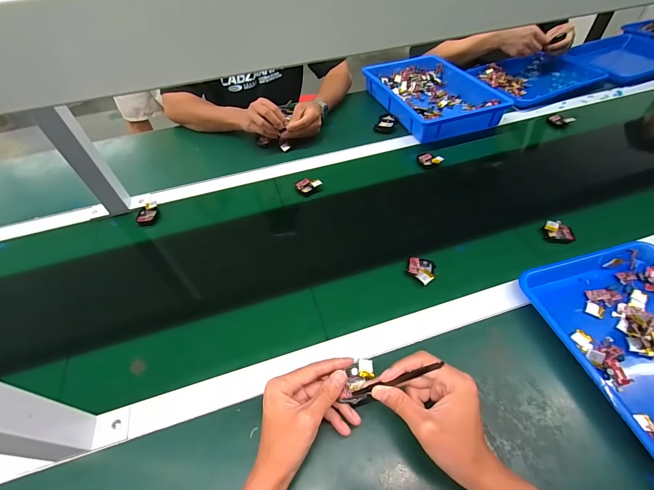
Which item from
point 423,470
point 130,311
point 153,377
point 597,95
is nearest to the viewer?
point 423,470

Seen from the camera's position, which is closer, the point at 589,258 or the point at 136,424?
the point at 136,424

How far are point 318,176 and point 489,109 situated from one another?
17.60 inches

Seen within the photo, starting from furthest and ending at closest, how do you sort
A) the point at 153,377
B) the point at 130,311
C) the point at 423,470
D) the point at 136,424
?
the point at 130,311 > the point at 153,377 > the point at 136,424 > the point at 423,470

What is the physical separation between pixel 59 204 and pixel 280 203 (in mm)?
648

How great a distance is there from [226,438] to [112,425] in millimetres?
146

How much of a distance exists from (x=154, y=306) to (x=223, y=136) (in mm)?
473

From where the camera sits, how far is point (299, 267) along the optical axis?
736 millimetres

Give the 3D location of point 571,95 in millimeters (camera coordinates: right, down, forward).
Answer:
(672, -411, 843)

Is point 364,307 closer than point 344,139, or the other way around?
point 364,307

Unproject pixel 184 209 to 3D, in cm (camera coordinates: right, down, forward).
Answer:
(-29.9, -7.4, 64.3)

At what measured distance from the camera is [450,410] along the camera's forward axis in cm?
29.6

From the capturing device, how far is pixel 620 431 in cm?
34.1

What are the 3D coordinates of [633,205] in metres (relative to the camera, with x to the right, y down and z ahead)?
(0.636, -0.082, 0.637)

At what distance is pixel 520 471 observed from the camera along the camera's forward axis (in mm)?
336

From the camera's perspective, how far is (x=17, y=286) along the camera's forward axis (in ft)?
1.73

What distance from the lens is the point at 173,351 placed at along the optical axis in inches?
17.01

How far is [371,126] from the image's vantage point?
2.606ft

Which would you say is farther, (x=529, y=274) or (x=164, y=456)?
(x=529, y=274)

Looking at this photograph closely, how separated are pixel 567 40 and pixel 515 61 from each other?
0.419 feet

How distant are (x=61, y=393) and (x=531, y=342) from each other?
0.63 m

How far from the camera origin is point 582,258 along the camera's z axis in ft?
1.63

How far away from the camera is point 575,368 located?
0.38 metres
